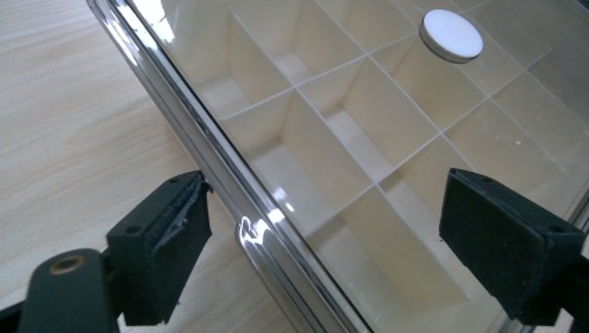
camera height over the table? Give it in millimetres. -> Approximately 165 millimeters.
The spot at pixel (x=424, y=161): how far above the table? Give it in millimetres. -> Approximately 24 millimeters.
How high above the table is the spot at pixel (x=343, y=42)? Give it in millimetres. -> Approximately 39 millimeters.
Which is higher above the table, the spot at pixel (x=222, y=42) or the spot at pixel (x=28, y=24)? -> The spot at pixel (x=222, y=42).
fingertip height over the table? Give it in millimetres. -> Approximately 64 millimeters.
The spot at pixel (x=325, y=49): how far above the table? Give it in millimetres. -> Approximately 25 millimeters.
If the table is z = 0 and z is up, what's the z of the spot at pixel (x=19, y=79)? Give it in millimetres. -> Approximately 0 millimeters.
